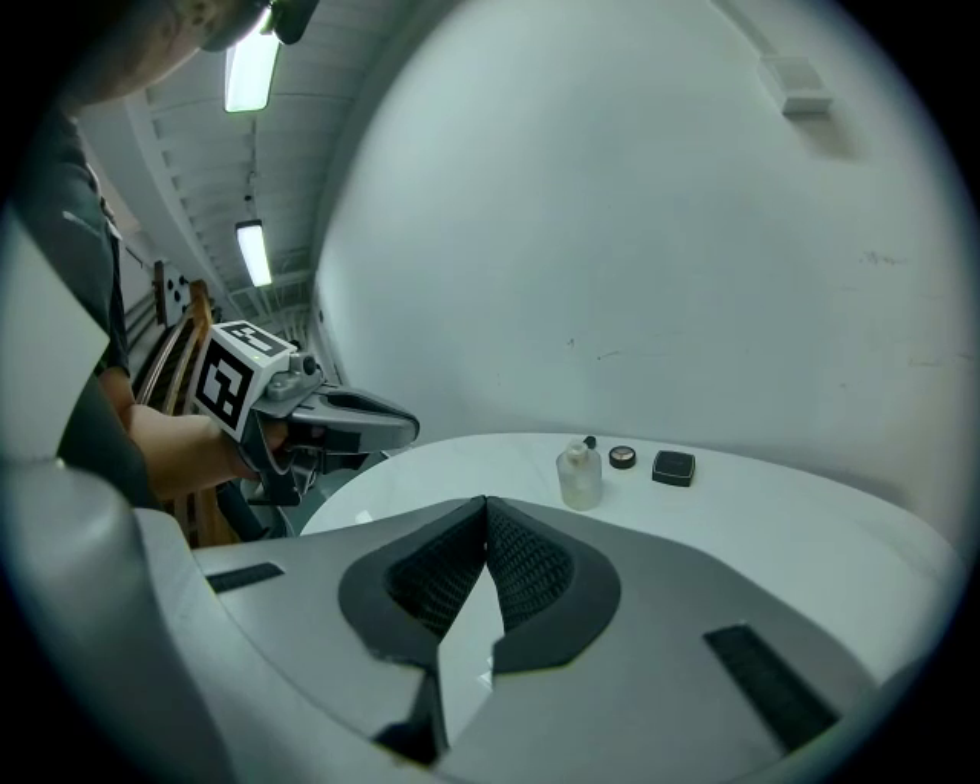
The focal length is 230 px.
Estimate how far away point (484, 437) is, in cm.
64.1
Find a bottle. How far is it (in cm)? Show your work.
Pixel: (581, 476)
Edges: (557, 477), (600, 471)
Size in pixels = sqrt((600 - 557)^2 + (477 - 471)^2) = 43 px
Physical size: about 6.3 cm
Depth = focal length * physical size / size in pixels = 230 * 6.3 / 43 = 33.7 cm
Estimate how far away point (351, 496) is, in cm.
48.6
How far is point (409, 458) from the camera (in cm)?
61.9
